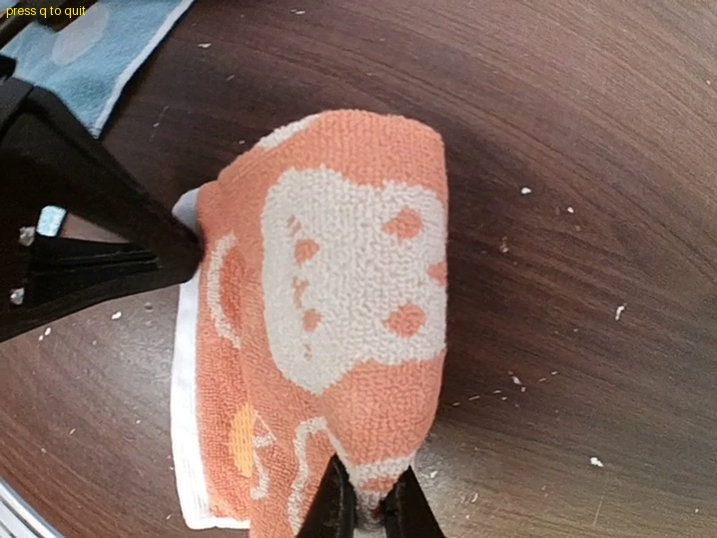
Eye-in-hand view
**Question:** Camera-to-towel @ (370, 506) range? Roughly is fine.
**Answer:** 70 mm

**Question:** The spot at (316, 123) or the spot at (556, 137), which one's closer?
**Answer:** the spot at (316, 123)

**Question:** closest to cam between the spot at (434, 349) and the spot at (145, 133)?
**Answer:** the spot at (434, 349)

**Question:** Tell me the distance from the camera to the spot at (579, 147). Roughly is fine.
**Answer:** 142 mm

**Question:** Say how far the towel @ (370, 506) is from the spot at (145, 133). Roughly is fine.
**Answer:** 170 mm

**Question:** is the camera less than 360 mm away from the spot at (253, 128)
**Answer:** yes

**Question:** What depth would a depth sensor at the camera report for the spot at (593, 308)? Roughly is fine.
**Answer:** 138 mm

